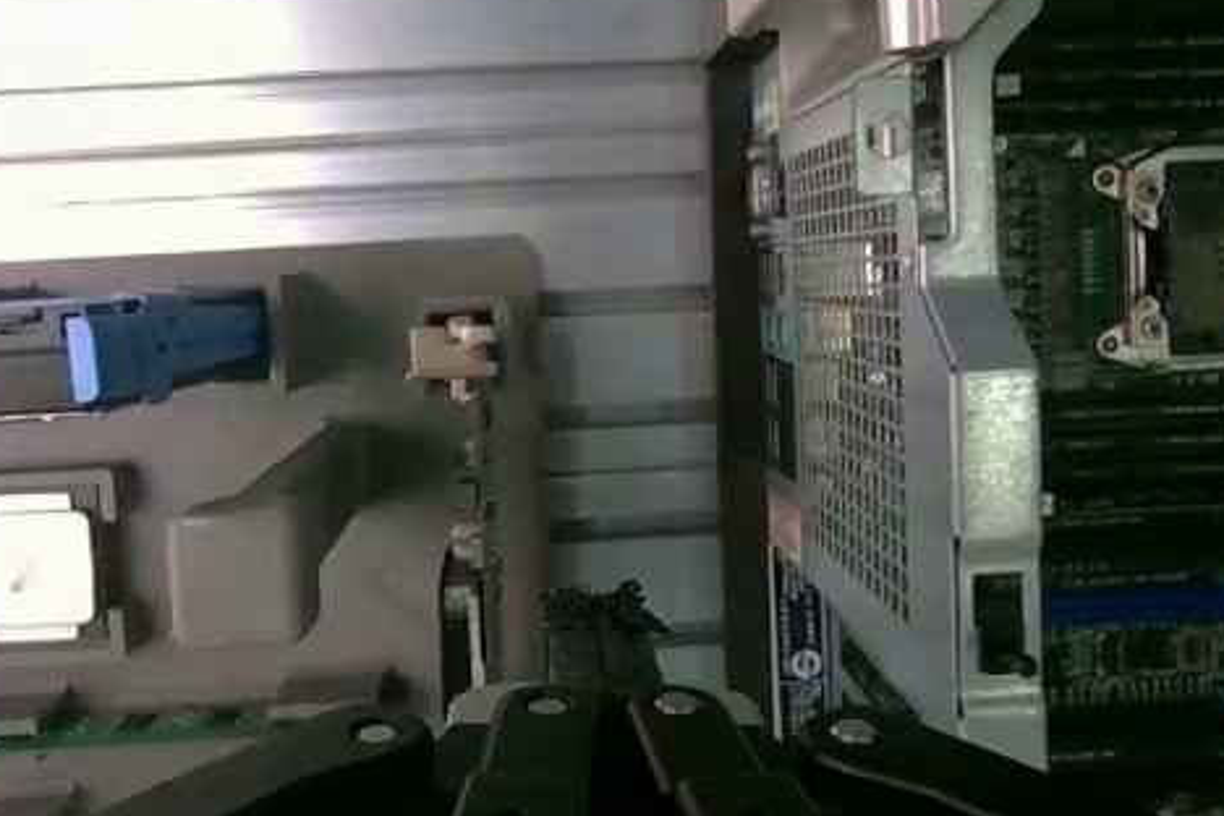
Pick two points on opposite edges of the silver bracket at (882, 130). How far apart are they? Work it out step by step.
Physical span ≈ 2.4 cm
Edges: (881, 74), (884, 194)
Apparent span = √((884 − 881)² + (194 − 74)²) = 120 px
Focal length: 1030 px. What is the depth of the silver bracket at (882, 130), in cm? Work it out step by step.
Distance = focal length × physical span ÷ apparent span = 1030 × 2.4 ÷ 120 = 20.6 cm
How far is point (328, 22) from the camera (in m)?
0.360
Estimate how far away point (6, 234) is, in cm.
36.0
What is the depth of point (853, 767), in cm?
9.6
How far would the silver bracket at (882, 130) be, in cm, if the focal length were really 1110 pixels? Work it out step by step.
Distance = focal length × physical span ÷ apparent span = 1110 × 2.4 ÷ 120 = 22.2 cm
